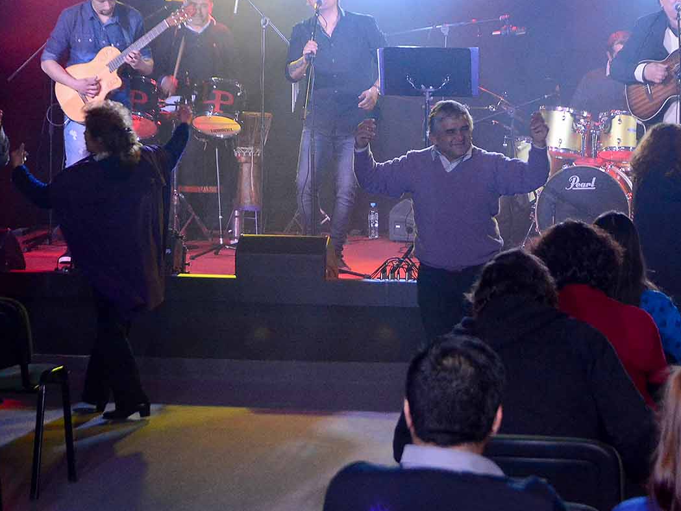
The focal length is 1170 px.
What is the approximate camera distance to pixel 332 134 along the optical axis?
8.86 meters

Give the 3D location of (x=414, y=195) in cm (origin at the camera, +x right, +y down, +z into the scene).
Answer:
(36, -30, 571)

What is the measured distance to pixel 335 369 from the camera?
7325mm

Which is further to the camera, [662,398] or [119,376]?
[119,376]

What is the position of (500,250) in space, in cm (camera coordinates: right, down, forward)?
(79, -3, 573)

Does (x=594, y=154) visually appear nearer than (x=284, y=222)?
Yes

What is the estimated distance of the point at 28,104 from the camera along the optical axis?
1089 centimetres

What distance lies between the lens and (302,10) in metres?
10.9

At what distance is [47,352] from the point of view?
302 inches

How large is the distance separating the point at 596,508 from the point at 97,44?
24.0ft

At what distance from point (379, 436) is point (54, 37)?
15.9 ft

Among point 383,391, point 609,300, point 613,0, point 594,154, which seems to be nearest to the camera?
point 609,300

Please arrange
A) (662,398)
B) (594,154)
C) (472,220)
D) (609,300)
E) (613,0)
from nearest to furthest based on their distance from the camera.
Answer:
(662,398) → (609,300) → (472,220) → (594,154) → (613,0)

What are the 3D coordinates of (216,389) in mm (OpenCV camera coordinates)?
(-733, 791, 7035)

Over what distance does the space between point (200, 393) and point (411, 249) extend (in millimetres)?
1827

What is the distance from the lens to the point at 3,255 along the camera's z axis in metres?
8.01

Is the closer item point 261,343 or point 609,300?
point 609,300

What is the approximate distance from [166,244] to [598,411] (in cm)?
440

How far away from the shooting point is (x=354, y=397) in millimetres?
6833

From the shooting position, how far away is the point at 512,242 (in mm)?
9498

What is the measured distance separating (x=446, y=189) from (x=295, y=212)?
5326 mm

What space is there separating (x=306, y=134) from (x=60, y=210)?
10.7 feet

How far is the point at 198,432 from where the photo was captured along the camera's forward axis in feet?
20.1
